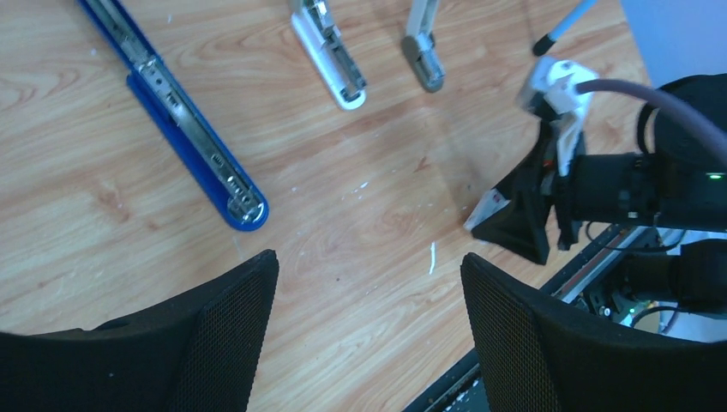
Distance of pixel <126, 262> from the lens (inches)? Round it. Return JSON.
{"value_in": 11}
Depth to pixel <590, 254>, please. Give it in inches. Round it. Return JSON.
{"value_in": 20}
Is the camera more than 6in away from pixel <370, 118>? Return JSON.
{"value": true}
